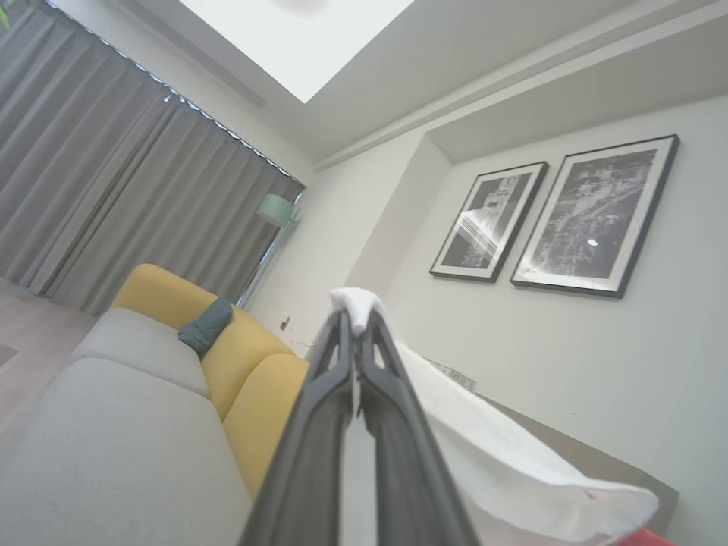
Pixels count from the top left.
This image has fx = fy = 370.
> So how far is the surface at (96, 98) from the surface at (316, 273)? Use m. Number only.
2.46
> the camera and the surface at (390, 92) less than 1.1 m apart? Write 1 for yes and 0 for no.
0
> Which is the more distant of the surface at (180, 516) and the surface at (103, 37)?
surface at (103, 37)
